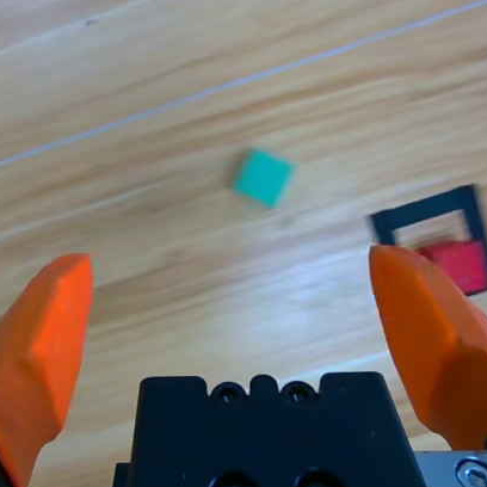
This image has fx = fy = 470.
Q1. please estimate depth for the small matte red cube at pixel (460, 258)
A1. 15.8 in

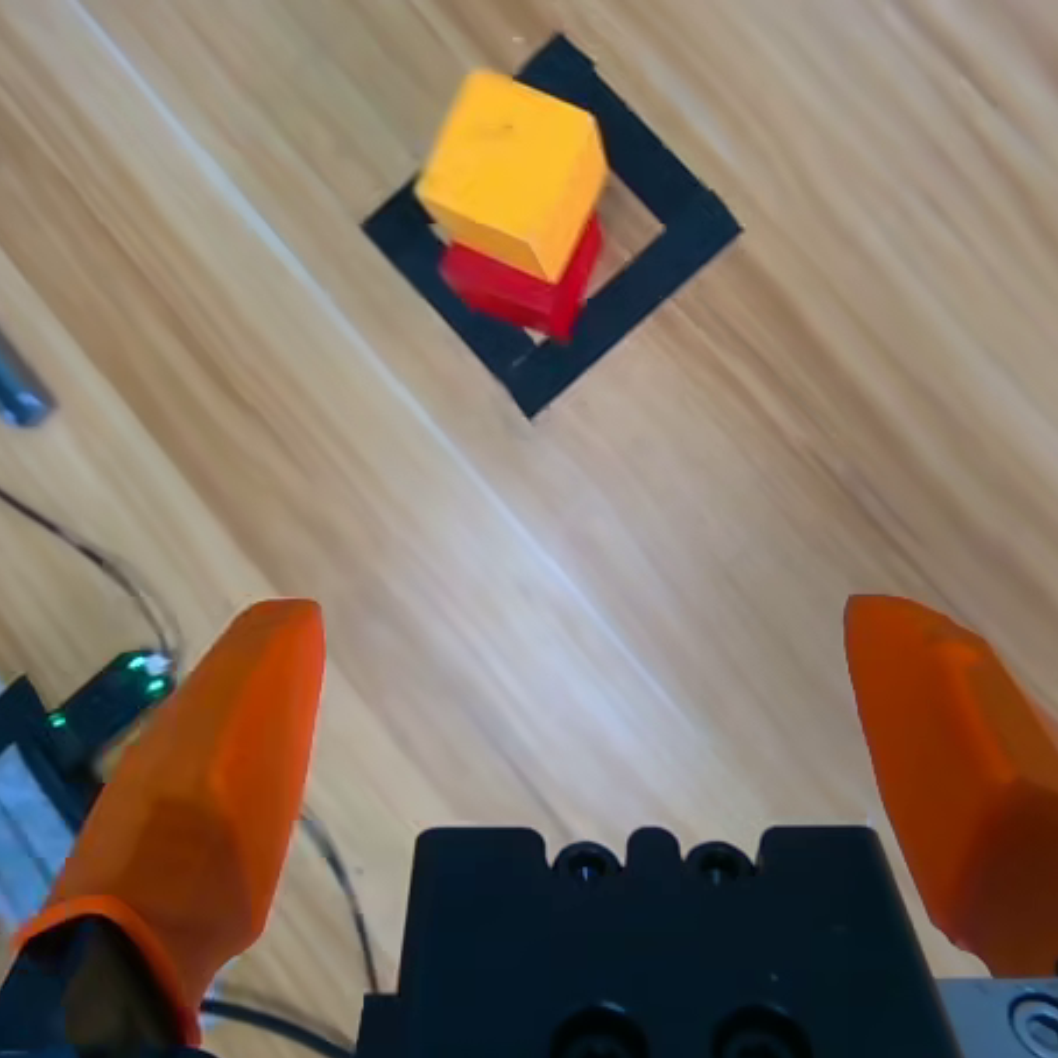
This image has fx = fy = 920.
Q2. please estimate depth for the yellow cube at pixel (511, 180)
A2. 10.2 in

